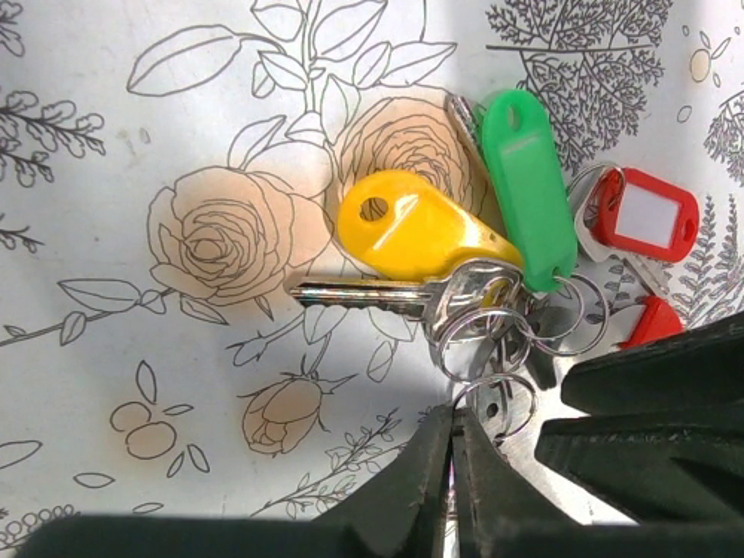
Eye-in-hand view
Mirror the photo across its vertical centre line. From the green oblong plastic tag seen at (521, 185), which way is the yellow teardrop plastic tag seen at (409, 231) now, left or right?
right
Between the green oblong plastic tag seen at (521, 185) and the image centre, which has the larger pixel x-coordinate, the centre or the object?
the object
